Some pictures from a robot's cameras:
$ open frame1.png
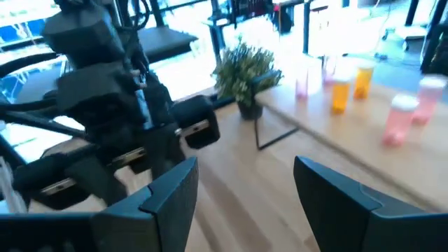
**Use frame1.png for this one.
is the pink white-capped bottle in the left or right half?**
right

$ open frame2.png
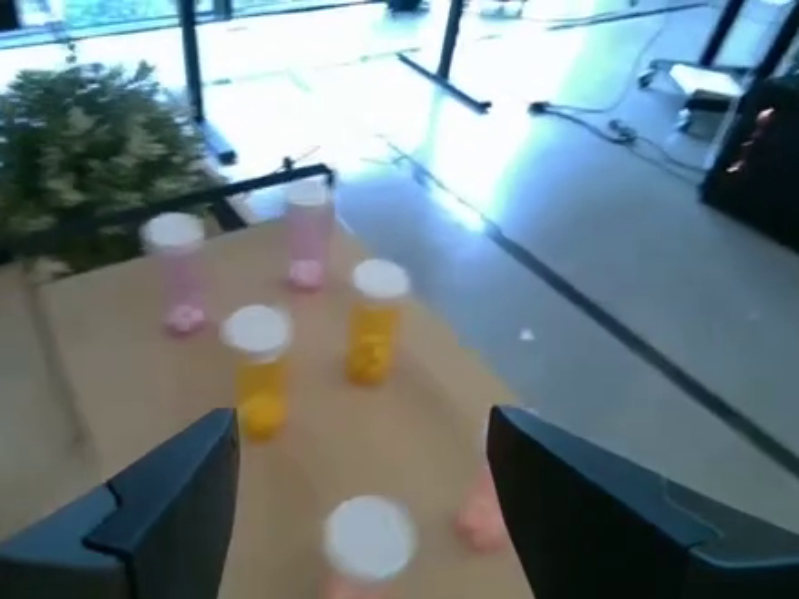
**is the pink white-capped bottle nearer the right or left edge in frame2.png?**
left

